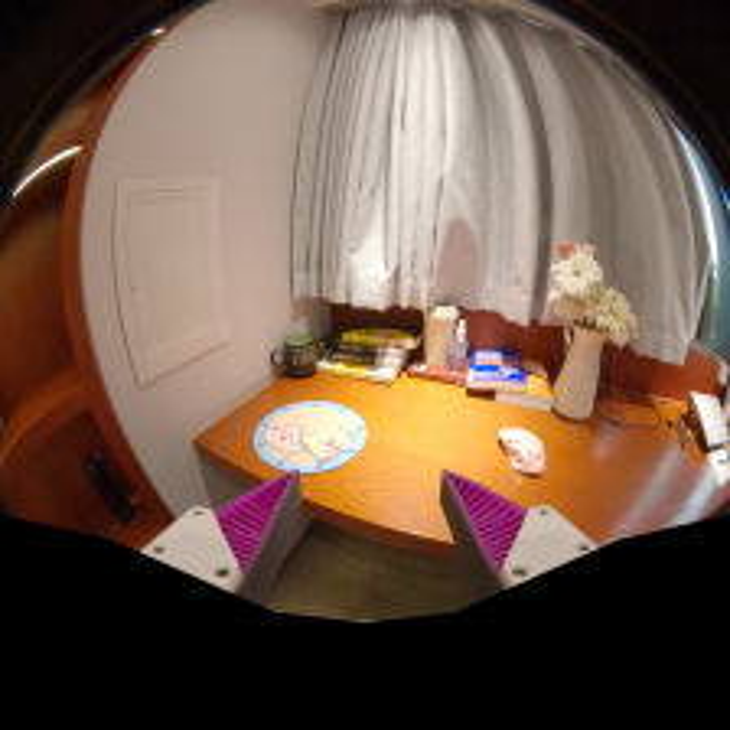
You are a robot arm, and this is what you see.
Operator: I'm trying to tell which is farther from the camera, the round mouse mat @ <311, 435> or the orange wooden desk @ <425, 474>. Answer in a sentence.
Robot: My answer is the round mouse mat.
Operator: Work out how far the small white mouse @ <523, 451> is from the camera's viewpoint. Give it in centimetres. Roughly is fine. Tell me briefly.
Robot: Around 42 cm.
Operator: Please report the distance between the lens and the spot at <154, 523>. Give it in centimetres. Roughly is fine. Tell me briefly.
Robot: Somewhere near 43 cm.
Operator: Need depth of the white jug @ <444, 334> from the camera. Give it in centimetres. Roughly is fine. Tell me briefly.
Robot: Depth: 70 cm.
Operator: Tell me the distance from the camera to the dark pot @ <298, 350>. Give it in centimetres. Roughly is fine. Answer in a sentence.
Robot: The depth is 70 cm.
